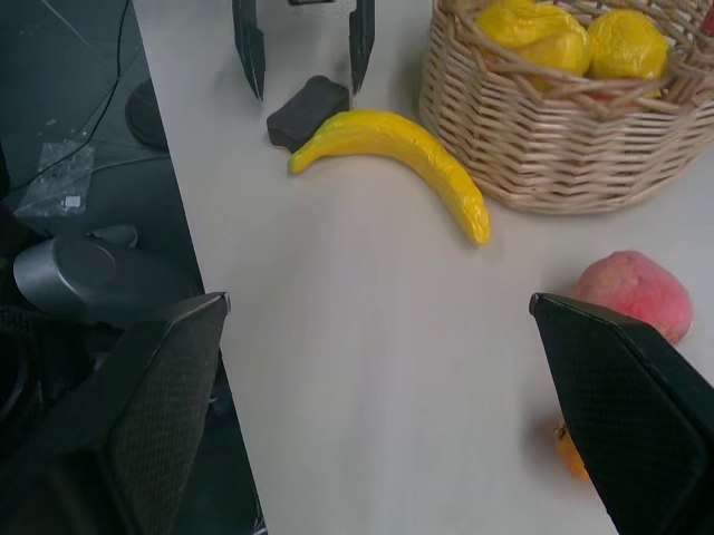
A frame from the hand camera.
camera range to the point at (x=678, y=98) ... 22.2 cm
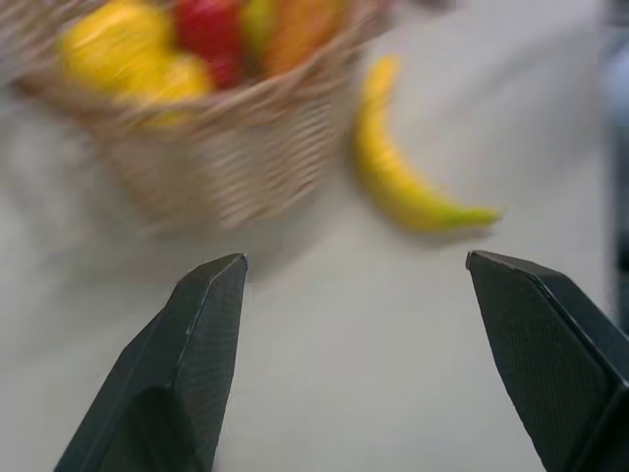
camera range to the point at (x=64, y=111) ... 15.4 cm
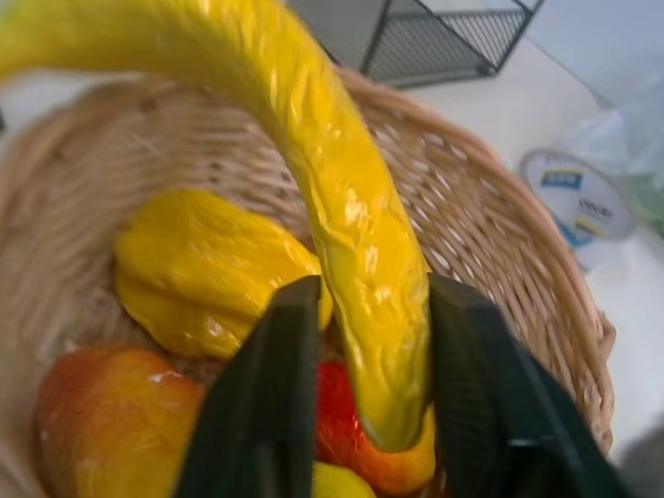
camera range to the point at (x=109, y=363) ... 14.4 cm
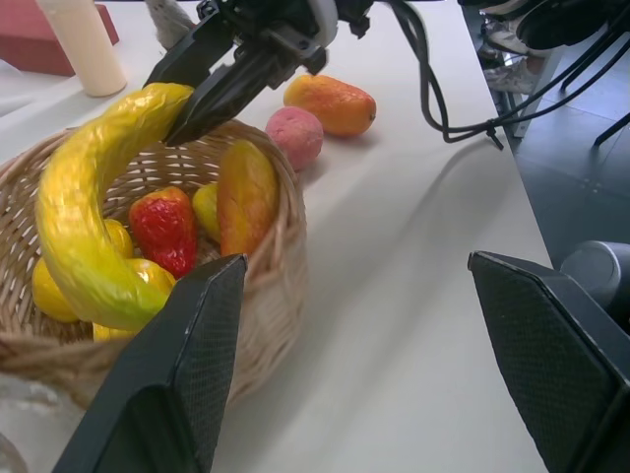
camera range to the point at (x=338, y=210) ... 34.9 cm
